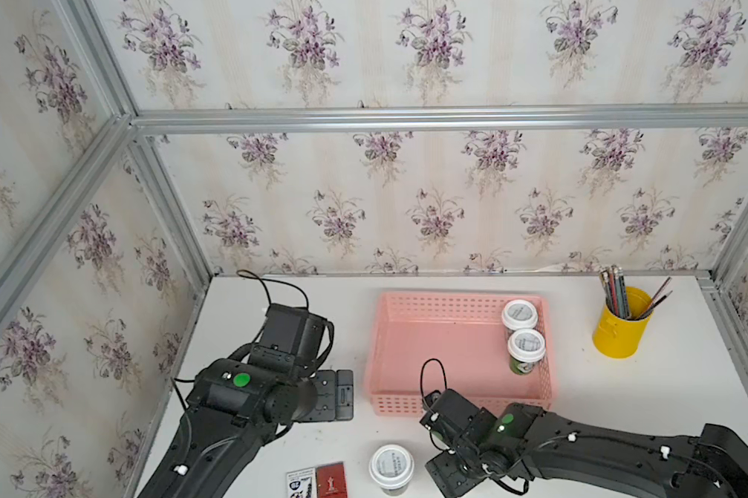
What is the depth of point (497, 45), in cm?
90.9
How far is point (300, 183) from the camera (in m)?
1.094
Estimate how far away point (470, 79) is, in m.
0.944
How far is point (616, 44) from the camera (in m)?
0.906
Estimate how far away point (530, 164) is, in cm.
106.6
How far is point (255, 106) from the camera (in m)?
0.970
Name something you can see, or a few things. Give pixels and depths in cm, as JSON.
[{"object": "pencils in cup", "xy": [616, 288], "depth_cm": 101.0}, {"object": "yellow pencil cup", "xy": [613, 336], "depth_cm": 103.0}]
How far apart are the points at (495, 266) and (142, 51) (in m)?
0.778
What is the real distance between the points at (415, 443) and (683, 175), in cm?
74.8
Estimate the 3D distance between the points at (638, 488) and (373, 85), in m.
0.783
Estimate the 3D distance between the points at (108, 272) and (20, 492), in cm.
37.4
